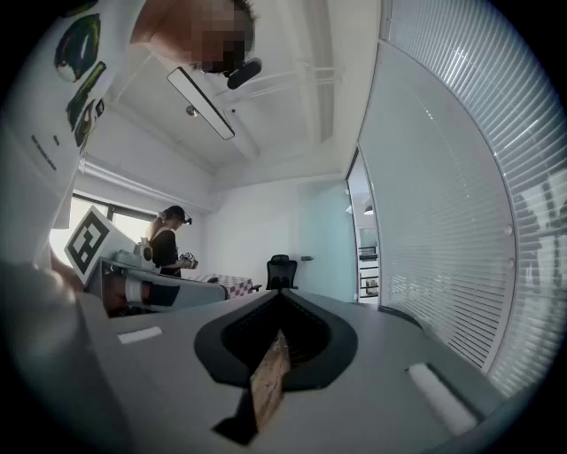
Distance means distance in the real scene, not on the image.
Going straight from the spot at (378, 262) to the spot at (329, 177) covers 1.69 m.
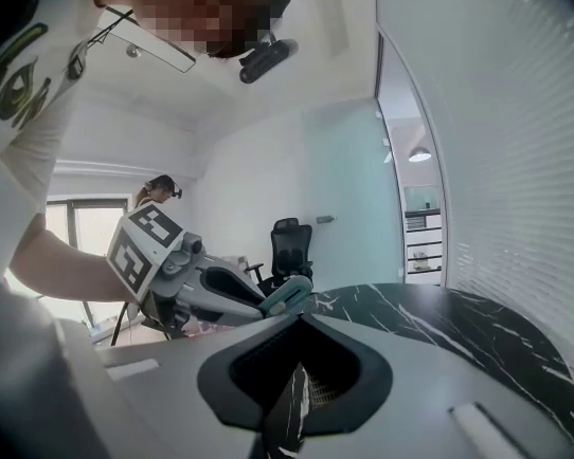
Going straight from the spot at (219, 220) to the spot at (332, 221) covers 1.69 m.
